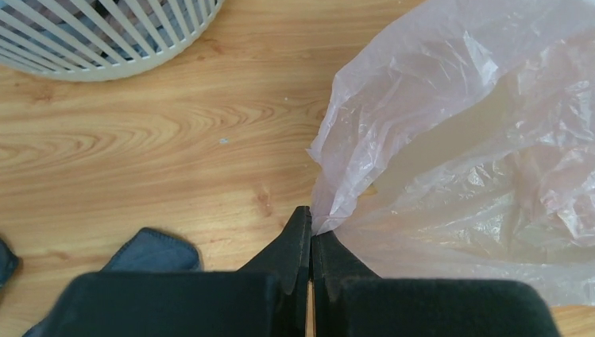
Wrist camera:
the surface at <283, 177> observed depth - 37.8 cm.
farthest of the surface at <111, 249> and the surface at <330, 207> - The surface at <111, 249>.
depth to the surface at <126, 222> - 36.1 cm.
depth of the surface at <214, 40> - 38.7 cm.
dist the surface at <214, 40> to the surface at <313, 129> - 14.7 cm.
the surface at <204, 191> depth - 37.0 cm.
